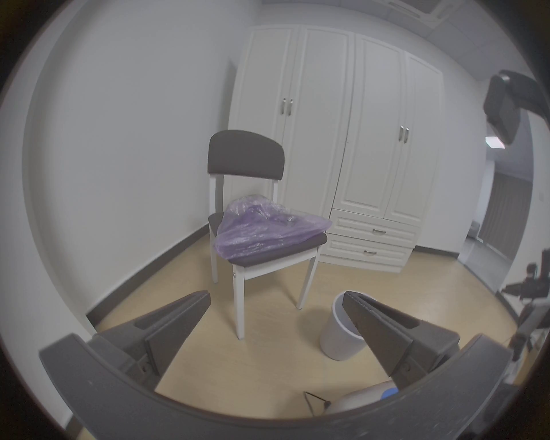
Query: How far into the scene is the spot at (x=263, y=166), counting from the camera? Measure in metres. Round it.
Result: Depth: 0.69 m.
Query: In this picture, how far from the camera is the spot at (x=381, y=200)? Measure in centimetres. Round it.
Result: Depth: 88 cm.
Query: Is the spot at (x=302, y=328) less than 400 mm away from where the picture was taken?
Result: nope
